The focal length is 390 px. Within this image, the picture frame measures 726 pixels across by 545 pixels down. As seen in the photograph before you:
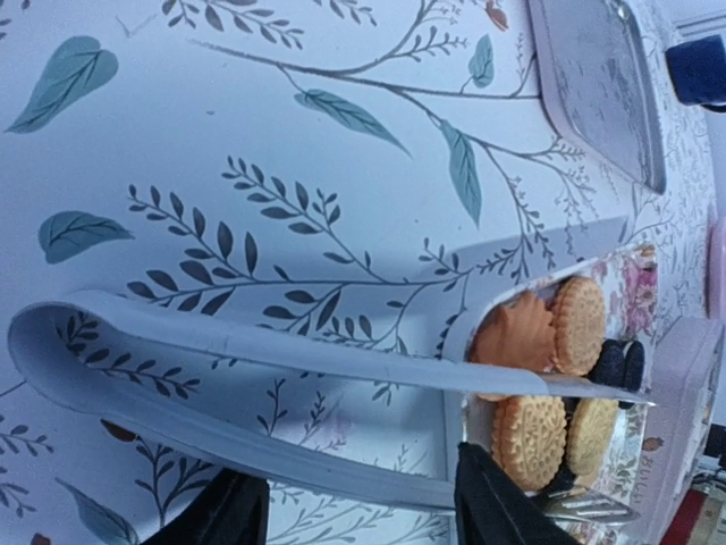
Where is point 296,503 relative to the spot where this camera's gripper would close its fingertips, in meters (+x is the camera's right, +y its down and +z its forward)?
(-0.020, 0.021, 0.010)

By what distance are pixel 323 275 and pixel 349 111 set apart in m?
0.049

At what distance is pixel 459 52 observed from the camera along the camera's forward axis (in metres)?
0.134

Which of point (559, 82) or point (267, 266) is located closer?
point (267, 266)

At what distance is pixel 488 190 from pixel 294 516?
0.134 meters

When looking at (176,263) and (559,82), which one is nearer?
(176,263)

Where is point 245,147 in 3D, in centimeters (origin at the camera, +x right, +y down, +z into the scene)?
(-3.0, -3.1, 9.5)

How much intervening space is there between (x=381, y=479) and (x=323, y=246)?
79 millimetres

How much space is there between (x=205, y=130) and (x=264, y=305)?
48 millimetres

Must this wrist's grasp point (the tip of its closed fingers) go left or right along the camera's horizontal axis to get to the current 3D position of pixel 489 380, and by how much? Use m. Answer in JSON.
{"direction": "right", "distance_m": 0.041}

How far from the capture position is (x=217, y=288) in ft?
0.303

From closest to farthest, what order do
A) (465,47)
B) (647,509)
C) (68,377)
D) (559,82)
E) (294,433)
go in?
(68,377), (294,433), (465,47), (559,82), (647,509)

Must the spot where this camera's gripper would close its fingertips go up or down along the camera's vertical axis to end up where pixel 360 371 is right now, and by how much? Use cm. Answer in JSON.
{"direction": "up", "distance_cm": 2.2}

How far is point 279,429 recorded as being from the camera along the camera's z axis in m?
0.101

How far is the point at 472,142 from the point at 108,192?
122 mm

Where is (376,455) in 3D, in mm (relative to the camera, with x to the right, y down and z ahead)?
(5, 63, 118)

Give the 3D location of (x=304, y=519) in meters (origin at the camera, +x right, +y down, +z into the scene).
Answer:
(-0.018, 0.081, 0.105)

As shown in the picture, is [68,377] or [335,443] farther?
[335,443]

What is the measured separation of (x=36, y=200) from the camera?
68mm

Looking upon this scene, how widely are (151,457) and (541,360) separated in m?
0.132

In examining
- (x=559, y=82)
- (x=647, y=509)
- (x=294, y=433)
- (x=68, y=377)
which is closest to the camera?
(x=68, y=377)

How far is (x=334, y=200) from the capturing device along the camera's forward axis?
0.108 metres

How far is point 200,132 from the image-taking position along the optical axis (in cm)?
8.8

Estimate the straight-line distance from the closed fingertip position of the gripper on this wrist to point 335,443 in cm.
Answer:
1.9

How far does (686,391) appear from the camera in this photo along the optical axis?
204mm

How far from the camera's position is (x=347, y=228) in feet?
0.363

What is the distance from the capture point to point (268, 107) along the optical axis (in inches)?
3.82
